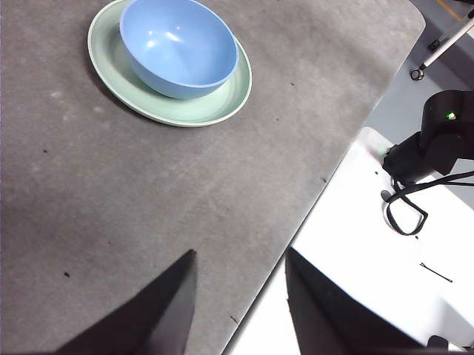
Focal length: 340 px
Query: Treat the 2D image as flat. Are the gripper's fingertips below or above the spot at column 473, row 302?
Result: The gripper's fingertips appear above the spot at column 473, row 302 in the 2D image.
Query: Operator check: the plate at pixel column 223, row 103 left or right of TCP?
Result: left
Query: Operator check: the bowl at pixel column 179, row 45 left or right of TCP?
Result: left
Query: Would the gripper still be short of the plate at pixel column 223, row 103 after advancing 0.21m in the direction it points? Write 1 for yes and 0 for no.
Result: 1
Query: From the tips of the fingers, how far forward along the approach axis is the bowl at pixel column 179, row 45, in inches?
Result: That'd be 14.6in.
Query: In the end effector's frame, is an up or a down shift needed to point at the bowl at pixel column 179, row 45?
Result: Move the gripper up.
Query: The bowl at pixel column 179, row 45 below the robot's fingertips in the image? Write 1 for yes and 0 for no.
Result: 0.
